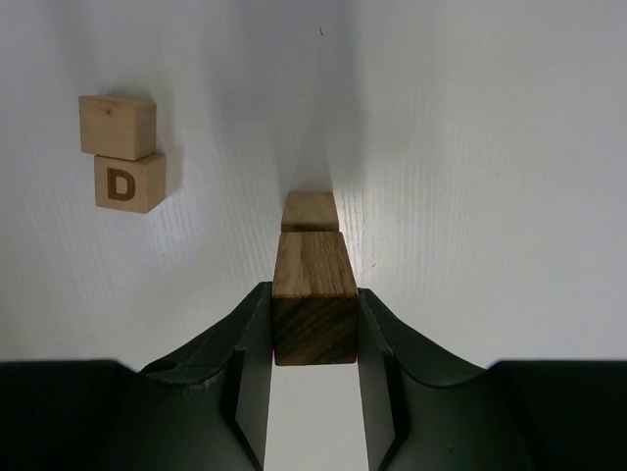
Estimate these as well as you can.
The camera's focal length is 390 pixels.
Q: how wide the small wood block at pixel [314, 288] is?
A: 28 mm
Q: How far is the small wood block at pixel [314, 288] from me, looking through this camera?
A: 131 mm
